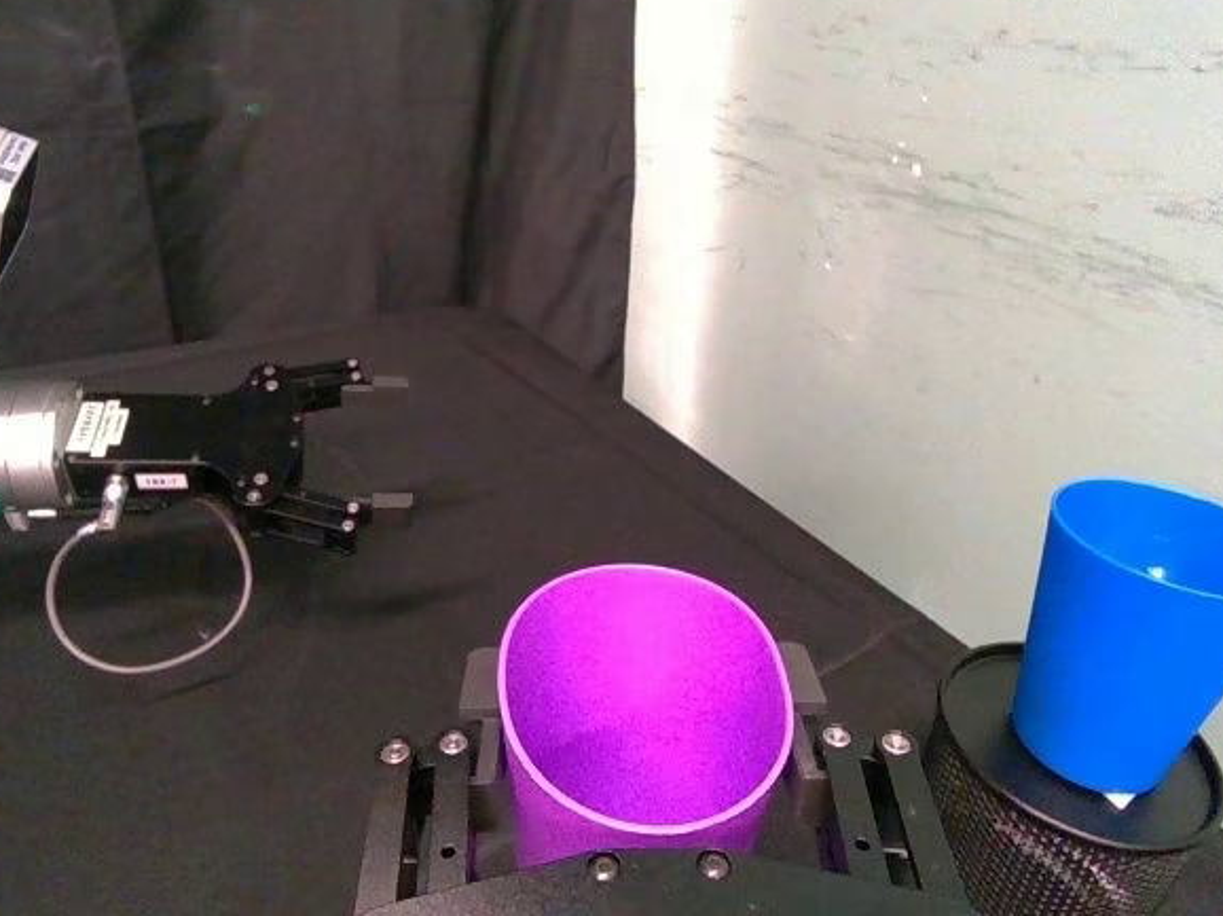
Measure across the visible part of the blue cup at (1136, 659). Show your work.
True span ≈ 9.6 cm
Endpoints: (1111, 792), (1170, 488)
Apparent span = sqrt((1170 - 1111)^2 + (792 - 488)^2) = 310 px
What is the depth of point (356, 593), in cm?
46.9
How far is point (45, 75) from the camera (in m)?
0.645
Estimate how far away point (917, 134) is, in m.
0.734
